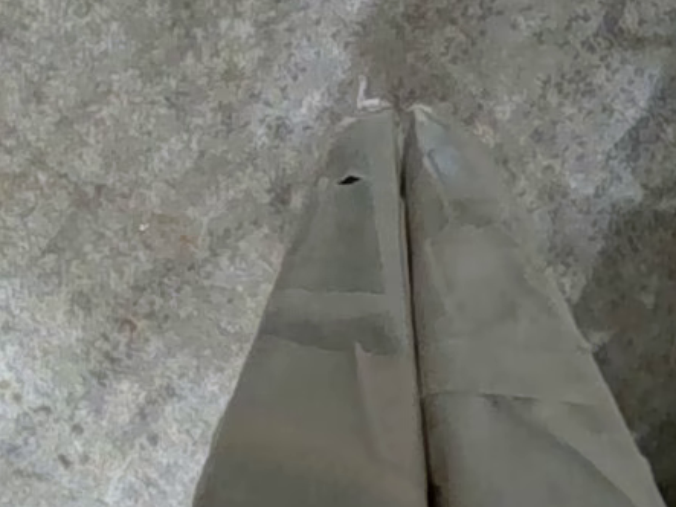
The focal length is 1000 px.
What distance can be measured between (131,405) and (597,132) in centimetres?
28.6

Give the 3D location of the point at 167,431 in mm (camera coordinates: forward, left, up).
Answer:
(543, 95, -97)

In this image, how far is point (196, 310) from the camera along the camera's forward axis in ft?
1.723

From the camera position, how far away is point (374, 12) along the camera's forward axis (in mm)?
486

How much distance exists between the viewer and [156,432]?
21.38 inches

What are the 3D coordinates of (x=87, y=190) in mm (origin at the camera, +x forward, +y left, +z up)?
(507, 131, 33)

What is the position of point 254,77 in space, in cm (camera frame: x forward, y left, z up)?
(49.3, 4.3, 9.0)

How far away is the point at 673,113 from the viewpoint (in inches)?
19.71

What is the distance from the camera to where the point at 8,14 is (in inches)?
19.02

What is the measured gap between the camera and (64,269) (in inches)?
20.39

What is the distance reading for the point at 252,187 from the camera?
0.508 m

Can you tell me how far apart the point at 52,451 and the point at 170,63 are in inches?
8.83

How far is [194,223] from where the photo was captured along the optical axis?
51.3cm

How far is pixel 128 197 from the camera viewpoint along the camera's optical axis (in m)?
0.509

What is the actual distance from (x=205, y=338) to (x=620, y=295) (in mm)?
221
